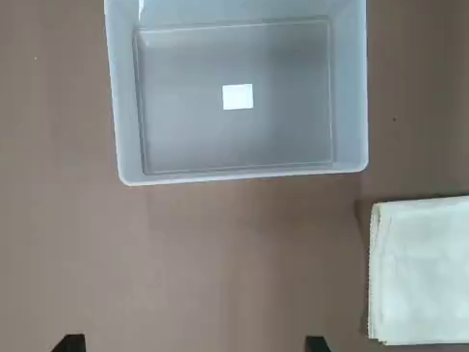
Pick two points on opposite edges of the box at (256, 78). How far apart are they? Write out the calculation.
Real span ≈ 32.3 cm
Edge pixels: (112, 87), (366, 72)
Span in the image = √((366 - 112)² + (87 - 72)²) = 254 px
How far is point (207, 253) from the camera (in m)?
0.594
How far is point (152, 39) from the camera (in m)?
0.554
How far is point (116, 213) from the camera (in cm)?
58.6
